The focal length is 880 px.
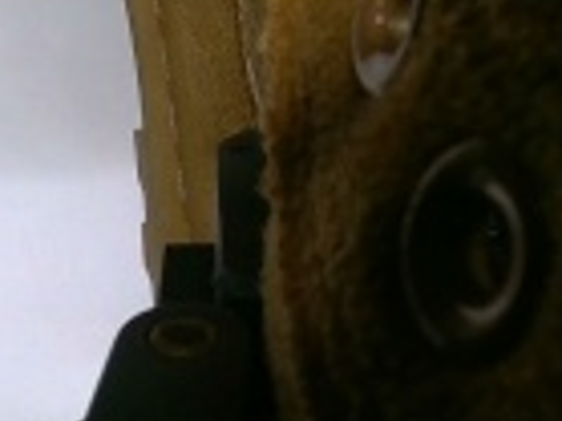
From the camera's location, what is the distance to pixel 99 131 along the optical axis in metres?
0.344

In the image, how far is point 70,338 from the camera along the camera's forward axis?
351mm

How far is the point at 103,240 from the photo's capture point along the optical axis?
0.350 meters

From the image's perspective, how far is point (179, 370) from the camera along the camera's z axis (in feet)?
0.262

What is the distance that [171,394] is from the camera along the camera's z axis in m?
0.077

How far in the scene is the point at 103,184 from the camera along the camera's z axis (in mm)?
347

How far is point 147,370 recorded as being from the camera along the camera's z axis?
0.260ft
